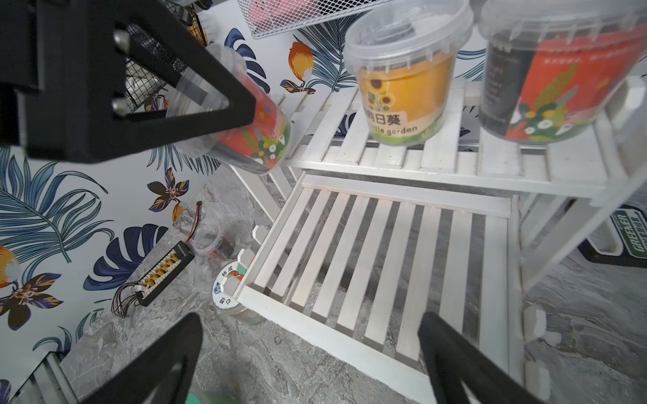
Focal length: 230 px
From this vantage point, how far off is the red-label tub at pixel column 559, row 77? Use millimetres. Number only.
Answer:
103
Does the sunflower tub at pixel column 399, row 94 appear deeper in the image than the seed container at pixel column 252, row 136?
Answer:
No
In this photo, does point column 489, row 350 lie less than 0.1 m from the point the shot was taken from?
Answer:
No
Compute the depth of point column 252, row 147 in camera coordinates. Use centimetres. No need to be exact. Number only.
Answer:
17
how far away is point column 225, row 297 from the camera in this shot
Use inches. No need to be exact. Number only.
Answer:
14
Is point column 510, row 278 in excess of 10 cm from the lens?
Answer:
Yes
